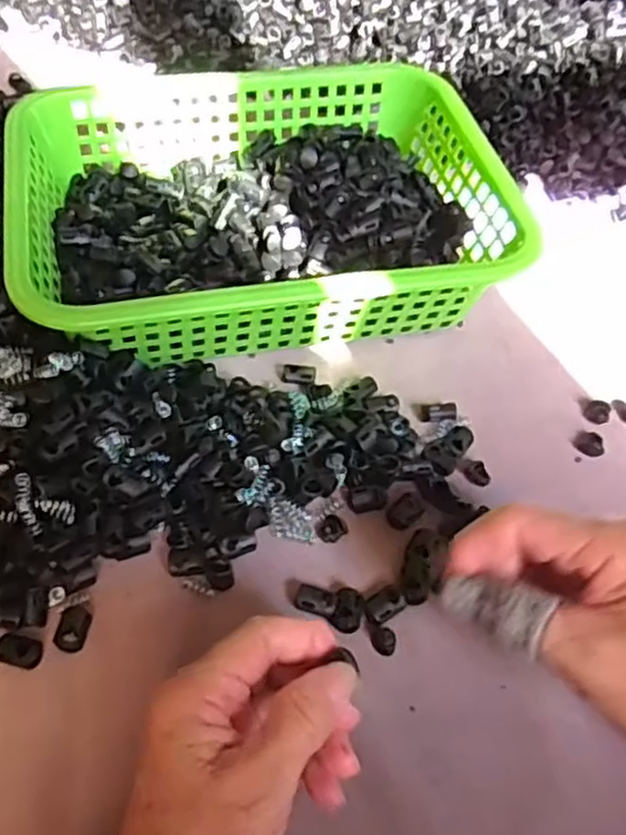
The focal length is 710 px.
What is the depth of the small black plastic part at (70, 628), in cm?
33.6
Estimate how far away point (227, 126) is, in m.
0.420
